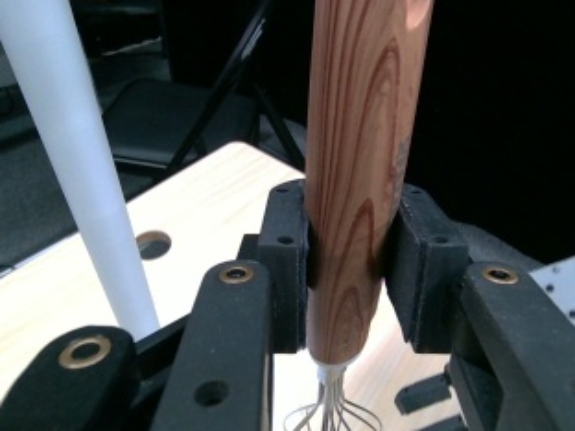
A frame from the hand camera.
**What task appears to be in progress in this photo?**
Grasping or moving a whisk

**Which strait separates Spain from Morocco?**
The Strait of Gibraltar

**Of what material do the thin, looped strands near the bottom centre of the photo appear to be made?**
The thin, looped strands appear to be made of metal wire.

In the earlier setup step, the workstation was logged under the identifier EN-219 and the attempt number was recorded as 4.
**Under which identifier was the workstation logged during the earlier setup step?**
The workstation was logged under the identifier EN-219.

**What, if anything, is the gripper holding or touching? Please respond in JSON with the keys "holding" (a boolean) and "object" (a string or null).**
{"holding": true, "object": "whisk with a wooden handle"}

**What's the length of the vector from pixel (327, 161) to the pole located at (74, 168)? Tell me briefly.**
Straight-line distance, pixel (327, 161) to the pole located at (74, 168): 0.092 metres.

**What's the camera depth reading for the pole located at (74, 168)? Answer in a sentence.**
In this image, the depth of the pole located at (74, 168) is roughly 0.135 metres.

